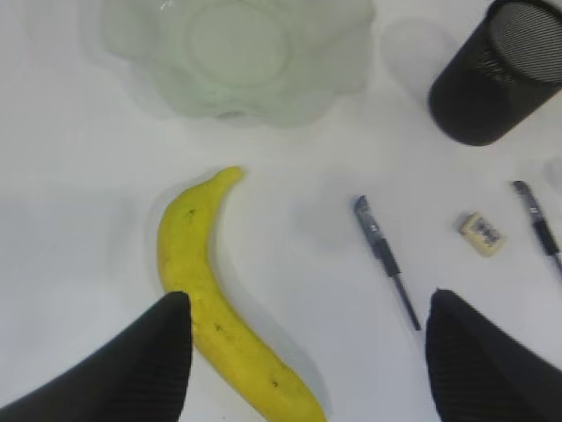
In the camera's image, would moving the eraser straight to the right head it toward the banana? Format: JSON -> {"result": "no"}
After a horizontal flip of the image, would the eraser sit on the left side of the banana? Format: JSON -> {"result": "yes"}
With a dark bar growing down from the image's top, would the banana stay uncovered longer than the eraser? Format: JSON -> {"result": "yes"}
